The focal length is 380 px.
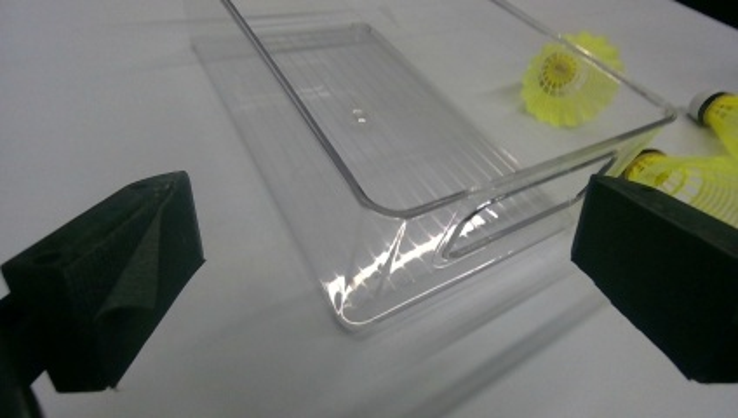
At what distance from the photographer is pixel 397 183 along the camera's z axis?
0.218 metres

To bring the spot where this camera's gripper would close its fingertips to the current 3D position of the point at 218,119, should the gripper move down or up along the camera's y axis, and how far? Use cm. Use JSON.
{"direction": "up", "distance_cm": 5.0}

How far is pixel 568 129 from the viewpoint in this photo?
0.285 metres

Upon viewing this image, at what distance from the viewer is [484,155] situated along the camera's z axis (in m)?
0.249

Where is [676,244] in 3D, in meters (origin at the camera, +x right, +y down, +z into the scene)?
(0.054, 0.006, 0.066)

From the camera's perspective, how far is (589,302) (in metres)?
0.186

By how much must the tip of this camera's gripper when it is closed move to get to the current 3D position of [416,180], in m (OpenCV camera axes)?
(0.023, -0.013, 0.115)

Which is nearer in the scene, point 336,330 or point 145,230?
point 145,230

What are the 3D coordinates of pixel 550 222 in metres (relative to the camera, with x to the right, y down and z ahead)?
(0.105, 0.007, 0.219)

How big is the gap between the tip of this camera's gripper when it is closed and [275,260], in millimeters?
85

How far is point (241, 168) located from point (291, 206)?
38mm

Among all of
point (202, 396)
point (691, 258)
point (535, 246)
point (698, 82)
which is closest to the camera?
point (691, 258)

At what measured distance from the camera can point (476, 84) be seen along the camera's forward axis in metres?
0.309

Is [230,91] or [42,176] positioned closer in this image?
[42,176]

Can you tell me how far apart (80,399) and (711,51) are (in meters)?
0.666

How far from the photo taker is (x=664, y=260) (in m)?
0.068

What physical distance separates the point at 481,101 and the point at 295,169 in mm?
164

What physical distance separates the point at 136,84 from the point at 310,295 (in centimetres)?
18.6

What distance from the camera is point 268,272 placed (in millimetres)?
168

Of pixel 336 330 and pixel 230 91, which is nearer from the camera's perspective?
pixel 336 330

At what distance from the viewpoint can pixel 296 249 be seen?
0.178 m

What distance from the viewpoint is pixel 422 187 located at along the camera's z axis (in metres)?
0.219

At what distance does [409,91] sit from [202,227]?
0.183 m

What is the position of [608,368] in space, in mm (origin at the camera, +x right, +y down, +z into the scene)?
(105, 70, 164)

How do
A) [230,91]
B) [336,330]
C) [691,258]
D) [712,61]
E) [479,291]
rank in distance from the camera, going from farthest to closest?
[712,61]
[230,91]
[479,291]
[336,330]
[691,258]

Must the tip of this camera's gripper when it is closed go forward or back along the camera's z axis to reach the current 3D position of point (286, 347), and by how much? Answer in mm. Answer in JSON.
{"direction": "forward", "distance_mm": 40}

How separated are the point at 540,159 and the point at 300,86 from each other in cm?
17.4
